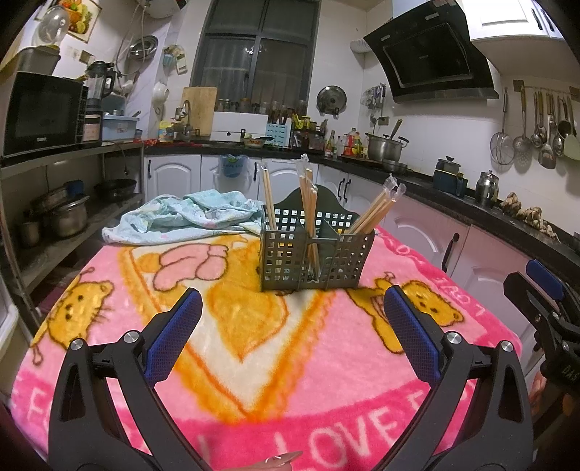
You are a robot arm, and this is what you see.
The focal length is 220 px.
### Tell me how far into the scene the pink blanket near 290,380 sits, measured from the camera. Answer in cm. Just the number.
19.8

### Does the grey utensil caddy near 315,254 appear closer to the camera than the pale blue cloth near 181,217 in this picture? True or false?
True.

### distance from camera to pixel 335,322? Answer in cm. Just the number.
29.4

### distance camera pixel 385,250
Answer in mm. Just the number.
546

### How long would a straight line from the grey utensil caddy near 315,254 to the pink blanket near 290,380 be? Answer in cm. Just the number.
19.3

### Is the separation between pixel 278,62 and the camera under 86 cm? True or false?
False.

